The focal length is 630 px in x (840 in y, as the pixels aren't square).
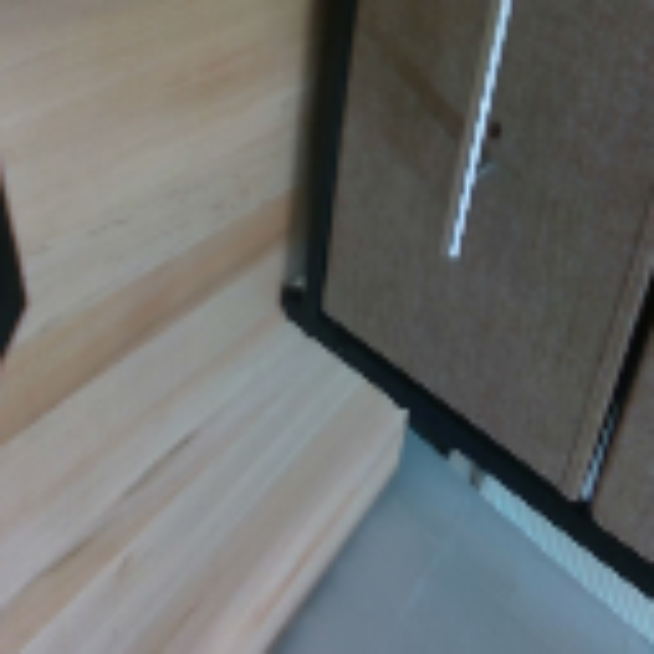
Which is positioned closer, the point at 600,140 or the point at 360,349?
the point at 600,140

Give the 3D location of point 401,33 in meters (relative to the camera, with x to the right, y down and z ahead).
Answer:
(0.043, -0.130, 0.376)

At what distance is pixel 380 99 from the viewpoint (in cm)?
39.4

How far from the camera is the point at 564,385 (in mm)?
367

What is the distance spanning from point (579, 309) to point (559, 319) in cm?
1.2

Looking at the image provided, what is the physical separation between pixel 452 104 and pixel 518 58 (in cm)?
4.2

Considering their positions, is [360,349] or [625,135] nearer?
[625,135]

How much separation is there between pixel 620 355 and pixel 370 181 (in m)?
0.17

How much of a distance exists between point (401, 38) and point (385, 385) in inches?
6.84

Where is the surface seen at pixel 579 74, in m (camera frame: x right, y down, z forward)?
(0.129, -0.096, 0.325)

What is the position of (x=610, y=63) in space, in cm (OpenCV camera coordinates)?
(14.0, -9.7, 31.6)

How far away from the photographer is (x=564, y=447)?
14.80 inches

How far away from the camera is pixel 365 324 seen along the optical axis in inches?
17.31

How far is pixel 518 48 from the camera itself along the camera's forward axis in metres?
0.34

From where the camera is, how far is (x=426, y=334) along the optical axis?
41.3 cm

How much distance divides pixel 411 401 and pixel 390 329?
0.04 metres

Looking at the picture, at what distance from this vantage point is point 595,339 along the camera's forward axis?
35.1cm

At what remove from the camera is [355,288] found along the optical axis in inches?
17.22

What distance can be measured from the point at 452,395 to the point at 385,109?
144 mm

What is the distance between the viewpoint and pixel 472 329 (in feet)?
1.29
